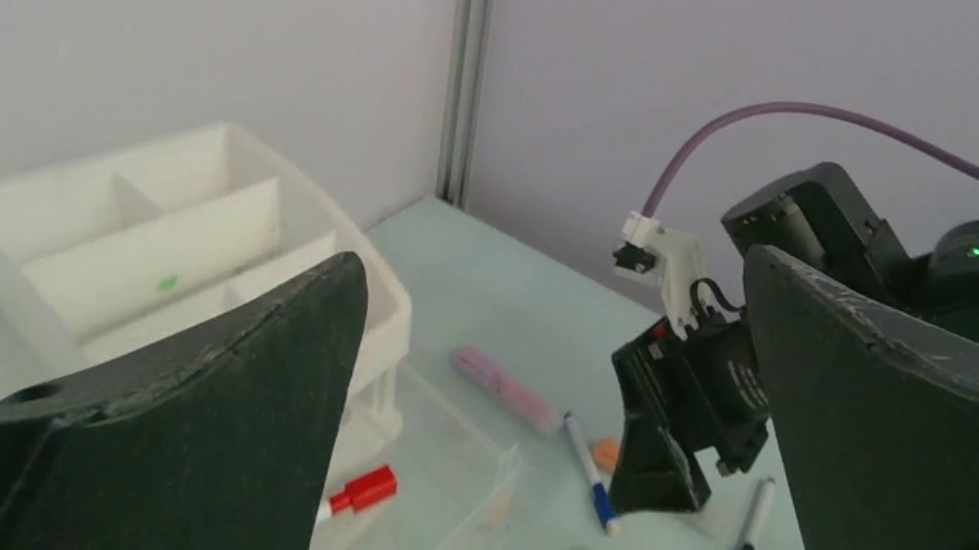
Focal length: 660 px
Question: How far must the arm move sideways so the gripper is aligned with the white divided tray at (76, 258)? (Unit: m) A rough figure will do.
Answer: 0.21 m to the left, approximately.

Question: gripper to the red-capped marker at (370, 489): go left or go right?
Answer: Left, I think.

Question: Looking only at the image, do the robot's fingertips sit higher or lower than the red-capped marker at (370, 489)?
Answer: The robot's fingertips are higher in the image.

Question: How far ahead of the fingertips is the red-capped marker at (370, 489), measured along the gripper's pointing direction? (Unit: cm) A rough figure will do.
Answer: The red-capped marker at (370, 489): 1 cm.

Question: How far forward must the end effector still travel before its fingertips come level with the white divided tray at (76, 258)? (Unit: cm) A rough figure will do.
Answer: It's 8 cm.

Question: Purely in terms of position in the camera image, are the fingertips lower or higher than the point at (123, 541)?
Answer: The fingertips are higher in the camera image.

